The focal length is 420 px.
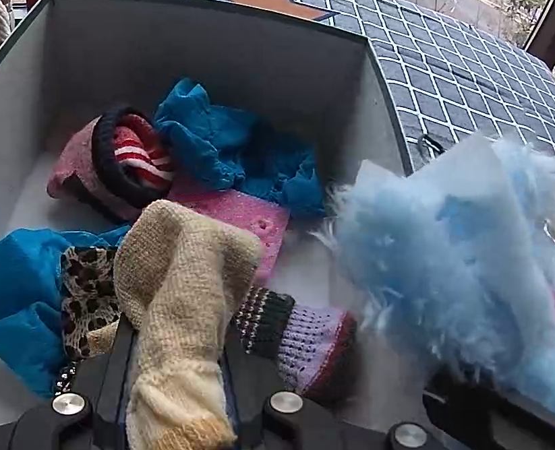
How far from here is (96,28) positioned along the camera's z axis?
213 millimetres

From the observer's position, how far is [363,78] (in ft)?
0.784

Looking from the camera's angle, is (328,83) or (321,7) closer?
(328,83)

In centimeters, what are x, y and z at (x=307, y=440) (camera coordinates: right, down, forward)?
(0.8, 4.1, 7.3)

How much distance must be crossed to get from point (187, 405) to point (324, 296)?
6.80 inches

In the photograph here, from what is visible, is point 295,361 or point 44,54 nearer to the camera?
point 295,361

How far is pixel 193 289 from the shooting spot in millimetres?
94

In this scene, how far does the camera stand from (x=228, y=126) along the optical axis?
0.236 m

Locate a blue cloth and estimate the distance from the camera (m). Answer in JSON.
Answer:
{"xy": [232, 152], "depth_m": 0.243}

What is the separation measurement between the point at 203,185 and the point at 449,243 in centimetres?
15.9

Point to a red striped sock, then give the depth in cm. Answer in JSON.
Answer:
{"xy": [131, 159], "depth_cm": 20.8}

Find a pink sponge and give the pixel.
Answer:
(232,219)

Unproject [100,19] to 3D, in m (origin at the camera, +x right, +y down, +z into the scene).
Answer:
(-0.099, -0.125, 0.210)

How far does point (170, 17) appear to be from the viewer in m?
0.216

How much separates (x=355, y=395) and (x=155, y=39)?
22.2cm

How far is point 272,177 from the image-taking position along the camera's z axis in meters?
0.258

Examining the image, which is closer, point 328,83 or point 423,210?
point 423,210

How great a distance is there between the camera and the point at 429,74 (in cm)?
42.8

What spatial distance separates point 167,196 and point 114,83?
0.304 feet

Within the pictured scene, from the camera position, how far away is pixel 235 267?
0.359 feet

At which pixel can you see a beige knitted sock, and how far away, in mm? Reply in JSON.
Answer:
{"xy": [185, 294], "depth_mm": 92}

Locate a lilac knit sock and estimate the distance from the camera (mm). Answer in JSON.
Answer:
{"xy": [300, 334], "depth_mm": 174}
